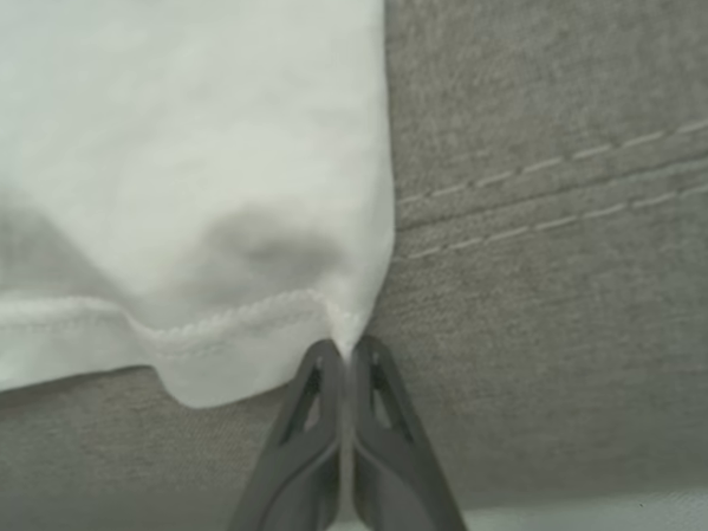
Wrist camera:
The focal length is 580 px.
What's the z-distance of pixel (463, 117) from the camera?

8.5 centimetres

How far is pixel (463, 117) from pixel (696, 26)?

3.1 centimetres

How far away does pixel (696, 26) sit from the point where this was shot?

7.8 centimetres

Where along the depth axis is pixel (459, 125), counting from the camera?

8.6 centimetres

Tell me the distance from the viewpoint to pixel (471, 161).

8.7 centimetres

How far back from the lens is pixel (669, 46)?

8.0 centimetres

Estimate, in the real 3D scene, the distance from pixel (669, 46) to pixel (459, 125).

2.8 centimetres

